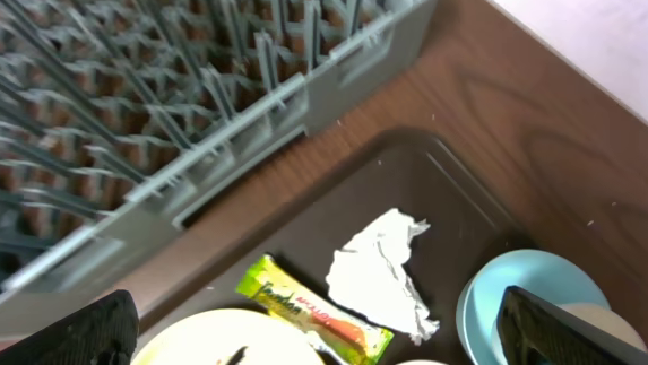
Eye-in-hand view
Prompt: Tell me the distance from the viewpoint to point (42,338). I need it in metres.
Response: 0.066 m

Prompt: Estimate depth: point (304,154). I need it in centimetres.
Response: 37.3 cm

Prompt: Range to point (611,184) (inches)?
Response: 14.9 in

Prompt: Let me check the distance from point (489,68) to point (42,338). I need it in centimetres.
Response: 44.8 cm

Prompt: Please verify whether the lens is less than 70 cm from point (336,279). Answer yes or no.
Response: Yes

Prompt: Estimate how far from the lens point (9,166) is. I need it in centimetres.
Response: 34.9 cm

